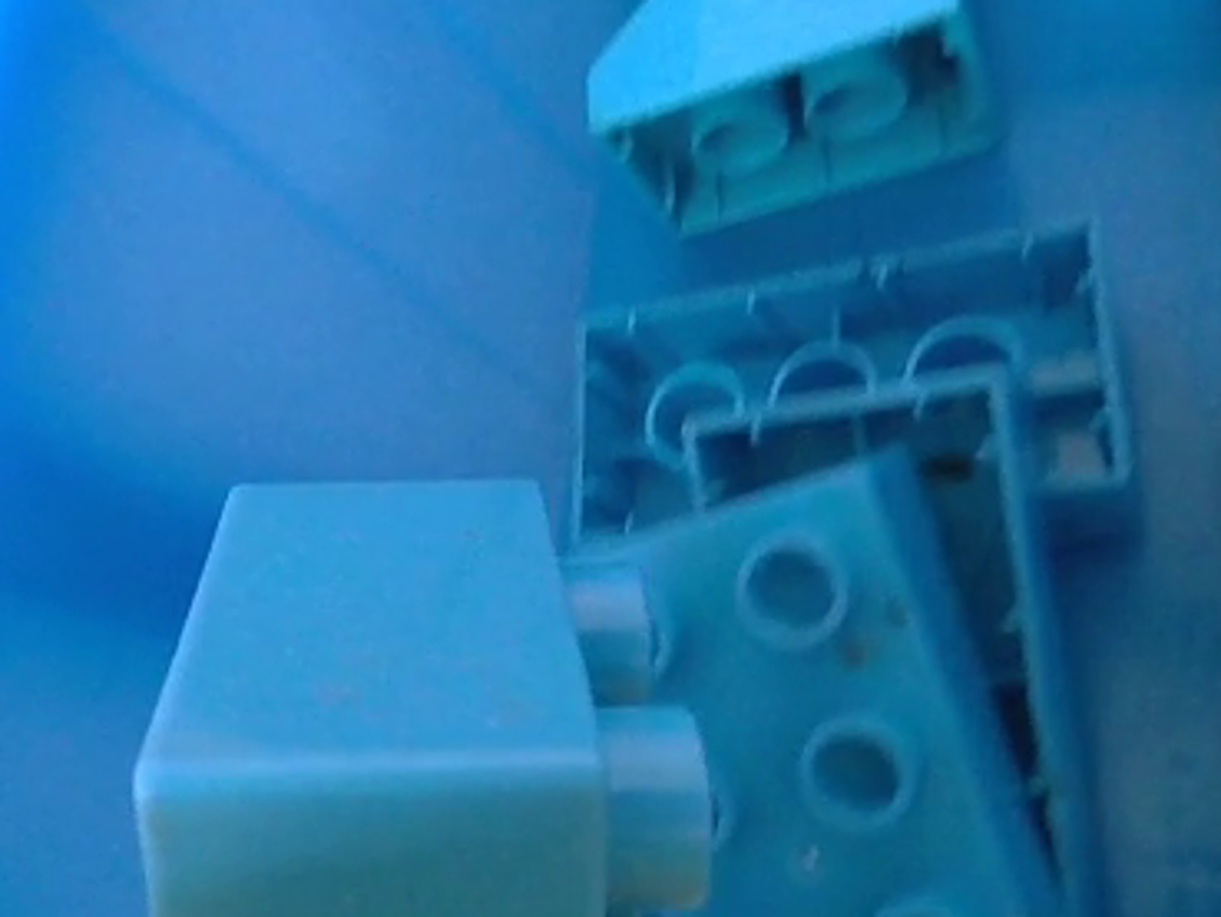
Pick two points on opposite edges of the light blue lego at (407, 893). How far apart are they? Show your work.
True span: about 2.7 cm
Edges: (150, 893), (703, 893)
Span in the image = 703 - 150 = 553 px
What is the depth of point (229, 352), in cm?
13.2
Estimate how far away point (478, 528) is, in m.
0.08
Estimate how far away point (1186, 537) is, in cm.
14.8
